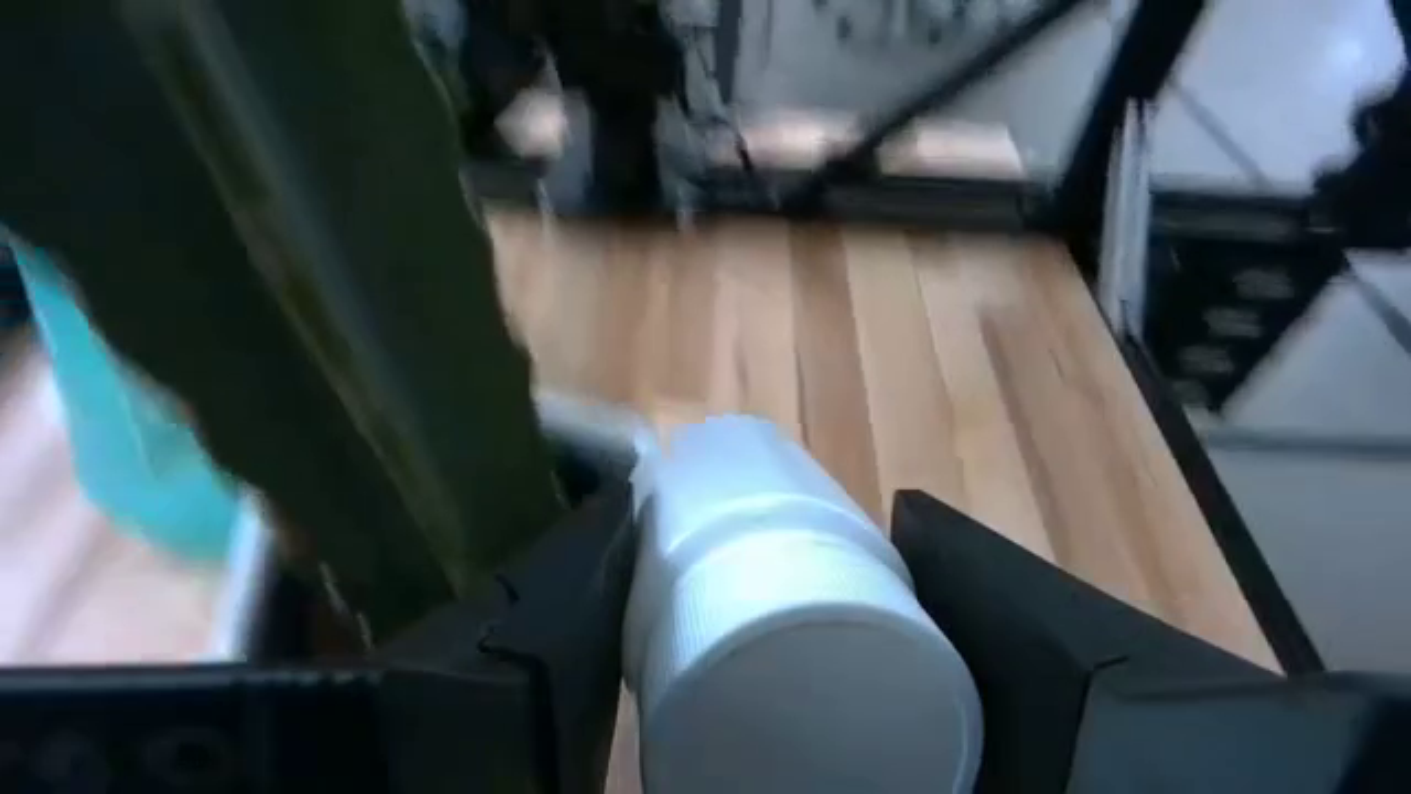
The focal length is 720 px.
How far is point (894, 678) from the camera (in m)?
0.077
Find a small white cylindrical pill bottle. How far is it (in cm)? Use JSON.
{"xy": [777, 607], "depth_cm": 7.5}
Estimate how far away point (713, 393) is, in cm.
45.8
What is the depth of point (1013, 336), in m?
0.509
